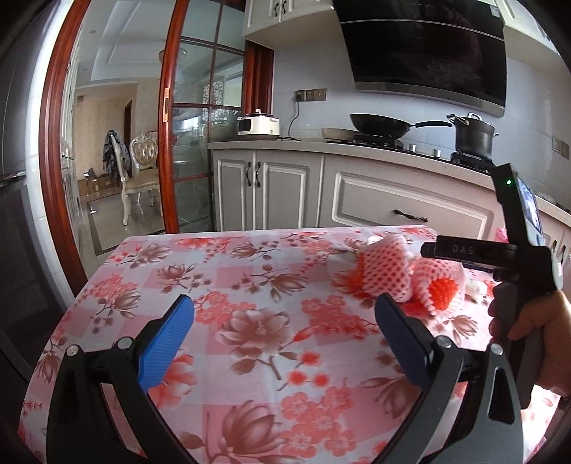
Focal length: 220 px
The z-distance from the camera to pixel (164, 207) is 49.4 inches.
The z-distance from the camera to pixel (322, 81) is 48.8 inches.
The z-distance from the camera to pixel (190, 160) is 53.9 inches.
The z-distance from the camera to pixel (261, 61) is 54.8 inches.
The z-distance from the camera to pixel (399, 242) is 10.4 inches.
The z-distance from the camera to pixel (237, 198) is 48.9 inches.
